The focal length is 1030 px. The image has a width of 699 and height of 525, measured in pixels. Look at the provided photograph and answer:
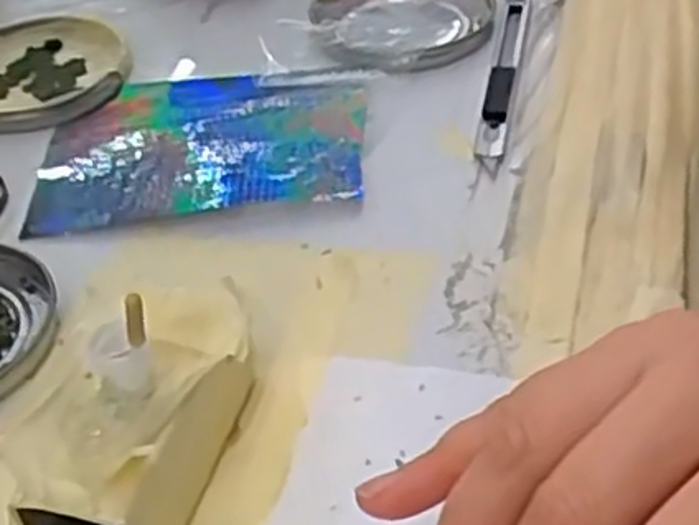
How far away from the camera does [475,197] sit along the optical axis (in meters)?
0.361

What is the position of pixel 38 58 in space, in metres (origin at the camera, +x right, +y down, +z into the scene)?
(-0.139, -0.090, 0.473)

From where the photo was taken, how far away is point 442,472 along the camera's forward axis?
8.81 inches

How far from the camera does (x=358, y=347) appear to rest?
12.24 inches

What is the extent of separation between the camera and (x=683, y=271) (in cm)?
32.3

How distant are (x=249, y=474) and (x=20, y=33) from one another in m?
0.290

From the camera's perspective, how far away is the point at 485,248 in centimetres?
34.0

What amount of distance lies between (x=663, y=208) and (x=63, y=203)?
0.210m

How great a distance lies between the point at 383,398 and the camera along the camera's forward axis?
292 mm

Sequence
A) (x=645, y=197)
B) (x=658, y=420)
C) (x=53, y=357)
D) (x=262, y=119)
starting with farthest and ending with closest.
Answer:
(x=262, y=119) → (x=645, y=197) → (x=53, y=357) → (x=658, y=420)

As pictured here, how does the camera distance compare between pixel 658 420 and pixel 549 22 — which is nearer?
pixel 658 420

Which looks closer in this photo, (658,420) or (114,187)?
(658,420)

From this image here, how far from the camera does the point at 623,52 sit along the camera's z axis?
16.58 inches

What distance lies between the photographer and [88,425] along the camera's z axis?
0.249m

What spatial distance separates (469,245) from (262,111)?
0.382ft

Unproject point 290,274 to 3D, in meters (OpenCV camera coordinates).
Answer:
(-0.019, 0.004, 0.341)

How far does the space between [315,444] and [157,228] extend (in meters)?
0.116

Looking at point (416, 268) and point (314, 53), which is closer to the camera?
point (416, 268)

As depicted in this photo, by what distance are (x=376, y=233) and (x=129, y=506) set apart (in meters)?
0.149

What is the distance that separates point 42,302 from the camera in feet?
1.114

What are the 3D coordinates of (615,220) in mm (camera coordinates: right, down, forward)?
(88, -14, 343)

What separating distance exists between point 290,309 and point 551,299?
0.267 feet

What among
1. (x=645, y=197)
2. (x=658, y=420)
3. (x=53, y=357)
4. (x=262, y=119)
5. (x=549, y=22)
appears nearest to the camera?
(x=658, y=420)
